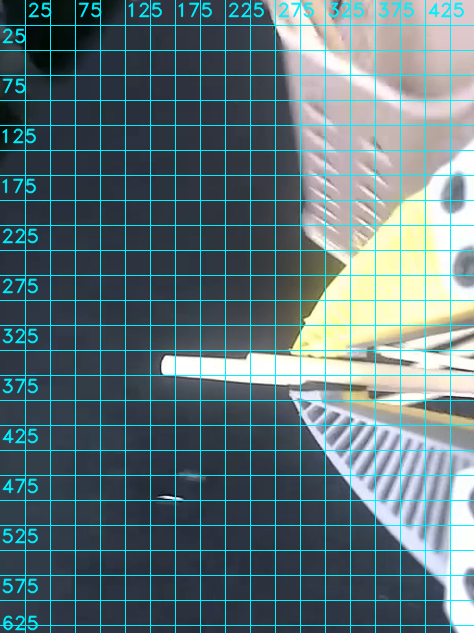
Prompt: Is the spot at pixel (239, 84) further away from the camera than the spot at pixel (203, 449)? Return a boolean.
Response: true

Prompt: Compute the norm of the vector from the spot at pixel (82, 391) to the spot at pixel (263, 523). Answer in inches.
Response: 5.5 inches

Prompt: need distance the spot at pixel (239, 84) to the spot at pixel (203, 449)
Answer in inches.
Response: 9.8 inches

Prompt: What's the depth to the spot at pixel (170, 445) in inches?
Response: 11.2 inches

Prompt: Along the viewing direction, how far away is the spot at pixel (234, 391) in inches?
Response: 11.3 inches

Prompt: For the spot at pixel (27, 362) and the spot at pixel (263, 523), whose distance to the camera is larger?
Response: the spot at pixel (27, 362)

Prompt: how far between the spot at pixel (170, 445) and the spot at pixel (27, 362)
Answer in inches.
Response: 4.5 inches

